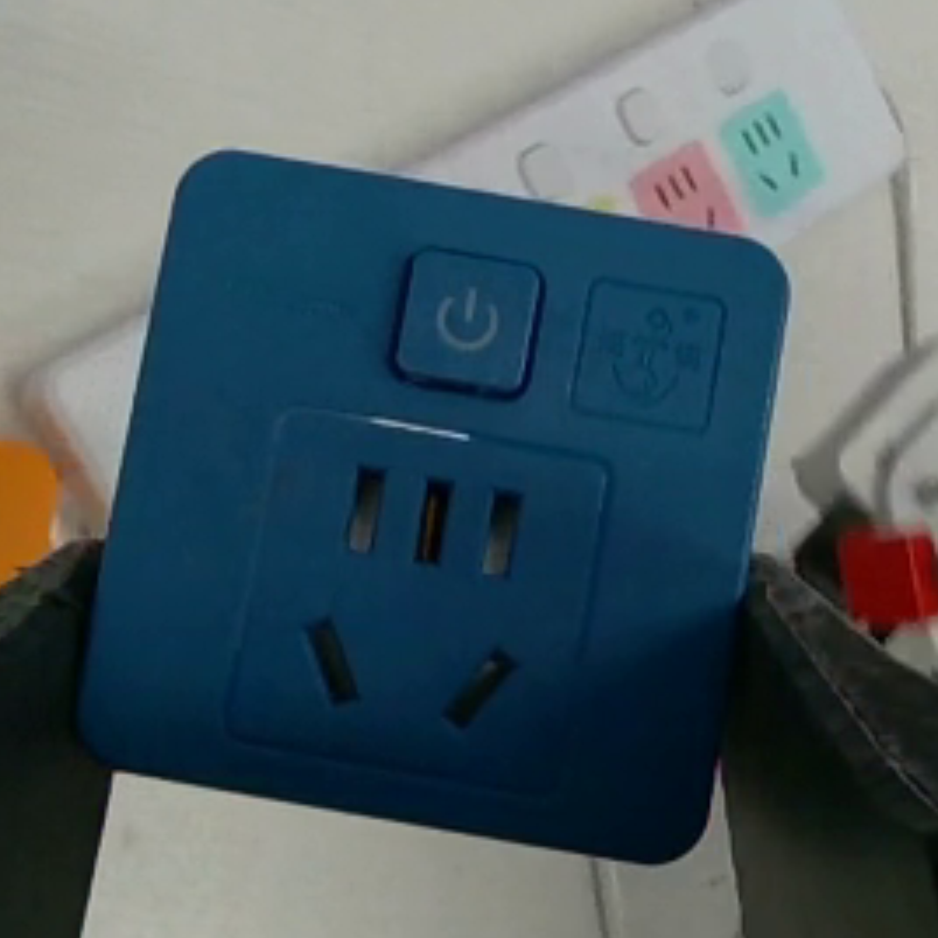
> If I tell someone to run a cable straight from the camera to one object, which needs more cable, the white power strip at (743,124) or the blue square adapter plug?
the white power strip
> From the viewpoint of someone standing in front of the camera but facing toward the lens, on which side, right or left, does the blue square adapter plug sit relative to the white power strip?
right
> Starting at the camera, which would the arm touch after the shorter straight move, the white power strip or the blue square adapter plug?
the blue square adapter plug
> Is the pixel column number of the white power strip lower than that of the image's centre column?
no
> If rows were numbered upward starting from the bottom edge, which of the white power strip or the blue square adapter plug would be in a lower-numbered row?
the blue square adapter plug
> Does a band rising from the image's bottom edge touch the white power strip before it touches the blue square adapter plug?
no
